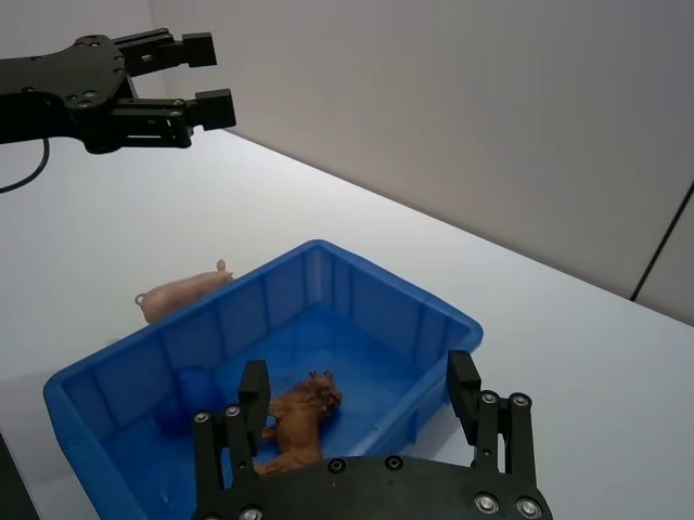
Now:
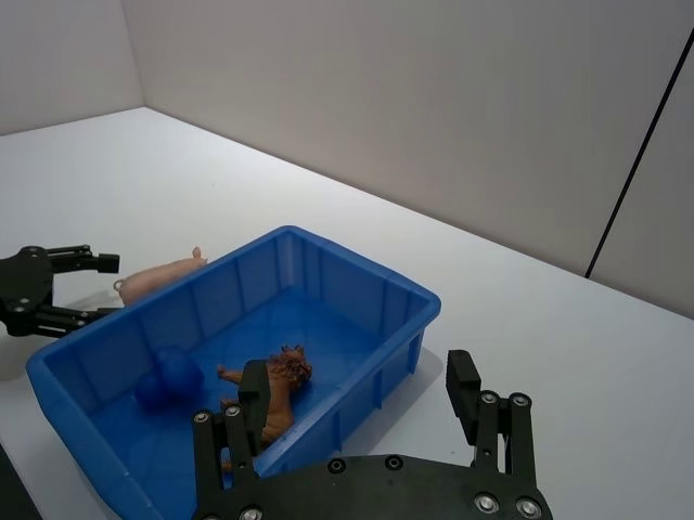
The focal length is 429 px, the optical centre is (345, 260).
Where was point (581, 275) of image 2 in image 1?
[626, 298]
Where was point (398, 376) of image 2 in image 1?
[434, 407]
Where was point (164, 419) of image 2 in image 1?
[184, 446]
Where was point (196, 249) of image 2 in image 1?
[220, 262]
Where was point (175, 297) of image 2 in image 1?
[198, 315]
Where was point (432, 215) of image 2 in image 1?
[464, 227]
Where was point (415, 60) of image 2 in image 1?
[453, 65]
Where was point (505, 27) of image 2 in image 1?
[555, 32]
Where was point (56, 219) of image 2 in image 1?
[79, 222]
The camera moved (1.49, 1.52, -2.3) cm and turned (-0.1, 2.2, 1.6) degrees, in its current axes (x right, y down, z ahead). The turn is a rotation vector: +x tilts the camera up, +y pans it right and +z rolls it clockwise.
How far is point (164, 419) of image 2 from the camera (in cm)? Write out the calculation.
In image 1: (184, 446)
Lens distortion: small
Corrected for the turn = (184, 446) rotated by (0.1, -2.2, -1.6) degrees = (170, 453)
Shift in y = 453 - 419 = 34 px
Pixels from centre = 453 - 260 = 193 px
Depth = (focal length * move down - pixels from centre * move ahead) / shift = (429 * 1.52 - 193 * (-2.3)) / 34 = (652.08 - (-443.9)) / 34 = 1095.98 / 34 = 32.2 cm
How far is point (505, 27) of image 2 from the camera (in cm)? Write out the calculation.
In image 1: (555, 32)
Lens distortion: small
Corrected for the turn = (555, 32) rotated by (0.1, -2.2, -1.6) degrees = (529, 30)
Shift in x = 529 - 505 = 24 px
Pixels from centre = 529 - 345 = 184 px
Depth = (focal length * move right - pixels from centre * move ahead) / shift = (429 * 1.49 - 184 * (-2.3)) / 24 = (639.21 - (-423.2)) / 24 = 1062.41 / 24 = 44.3 cm
